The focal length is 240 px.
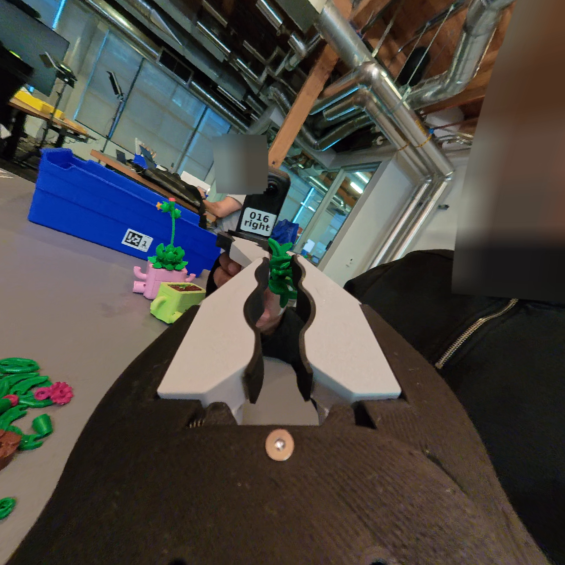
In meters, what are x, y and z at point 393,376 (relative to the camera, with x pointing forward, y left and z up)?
(0.068, -0.032, -0.027)

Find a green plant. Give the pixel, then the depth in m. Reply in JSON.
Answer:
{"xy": [170, 256], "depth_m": 0.314}

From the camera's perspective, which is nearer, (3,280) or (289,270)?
(289,270)

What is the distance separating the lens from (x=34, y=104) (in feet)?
9.265

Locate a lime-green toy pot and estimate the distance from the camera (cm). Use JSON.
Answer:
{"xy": [177, 300], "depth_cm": 29.1}

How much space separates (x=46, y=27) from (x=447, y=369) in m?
6.542

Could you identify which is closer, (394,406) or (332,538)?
(332,538)

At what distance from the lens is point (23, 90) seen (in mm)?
2742

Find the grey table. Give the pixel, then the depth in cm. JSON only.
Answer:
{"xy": [59, 298], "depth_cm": 24.2}

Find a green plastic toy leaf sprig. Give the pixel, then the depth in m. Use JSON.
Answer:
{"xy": [281, 275], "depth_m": 0.149}

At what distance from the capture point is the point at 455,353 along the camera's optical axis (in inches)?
10.38

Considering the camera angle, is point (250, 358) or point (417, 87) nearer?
point (250, 358)

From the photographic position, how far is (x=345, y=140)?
4104mm

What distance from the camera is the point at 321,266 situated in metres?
3.385

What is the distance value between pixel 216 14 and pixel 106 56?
10.313ft

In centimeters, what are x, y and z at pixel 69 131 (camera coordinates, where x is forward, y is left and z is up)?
(330.7, 293.7, 207.8)

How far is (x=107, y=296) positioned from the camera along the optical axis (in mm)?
289

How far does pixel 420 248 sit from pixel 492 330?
3121 mm

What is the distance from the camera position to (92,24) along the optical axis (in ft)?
14.705

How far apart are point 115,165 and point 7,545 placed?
1.722 m

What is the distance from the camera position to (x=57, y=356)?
7.32 inches
